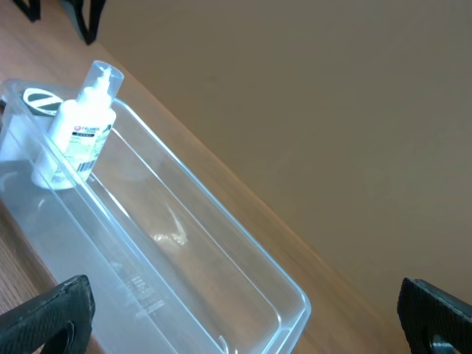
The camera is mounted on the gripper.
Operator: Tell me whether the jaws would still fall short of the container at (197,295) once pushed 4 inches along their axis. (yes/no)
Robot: Yes
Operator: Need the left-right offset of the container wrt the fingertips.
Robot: Left by 2.5 inches
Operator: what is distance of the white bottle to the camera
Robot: 12.1 inches
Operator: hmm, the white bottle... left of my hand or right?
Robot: Left
